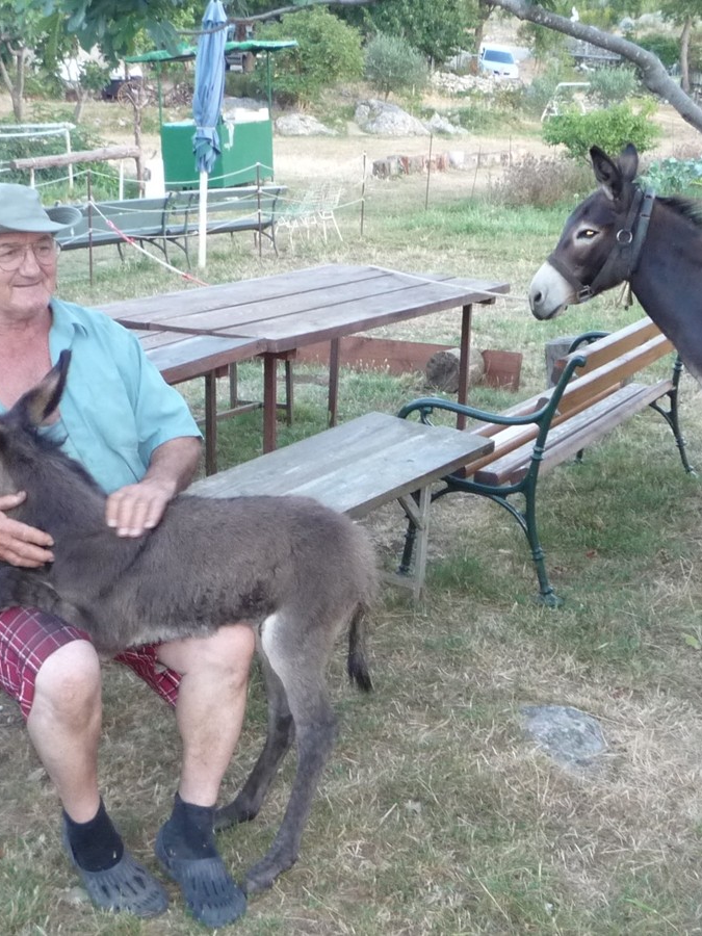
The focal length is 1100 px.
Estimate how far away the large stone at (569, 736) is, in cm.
368.8
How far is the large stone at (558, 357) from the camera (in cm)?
705.5
